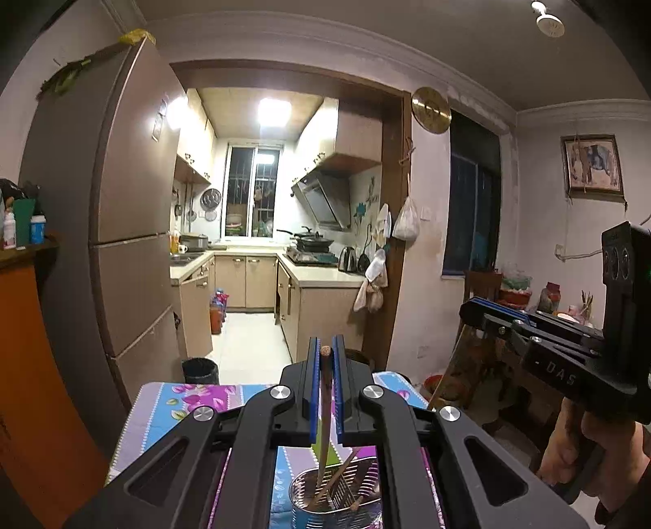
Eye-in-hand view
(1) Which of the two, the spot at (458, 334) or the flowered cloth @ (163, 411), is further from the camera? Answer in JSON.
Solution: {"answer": "spot at (458, 334)"}
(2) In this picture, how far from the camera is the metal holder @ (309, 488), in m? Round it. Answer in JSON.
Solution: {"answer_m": 0.25}
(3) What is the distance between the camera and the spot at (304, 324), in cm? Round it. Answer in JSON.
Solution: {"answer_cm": 171}
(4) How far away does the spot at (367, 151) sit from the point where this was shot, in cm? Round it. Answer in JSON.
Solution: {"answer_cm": 157}
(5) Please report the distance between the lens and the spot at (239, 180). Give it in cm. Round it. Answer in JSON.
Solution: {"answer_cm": 317}
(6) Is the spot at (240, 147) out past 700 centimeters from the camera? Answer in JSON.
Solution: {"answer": false}
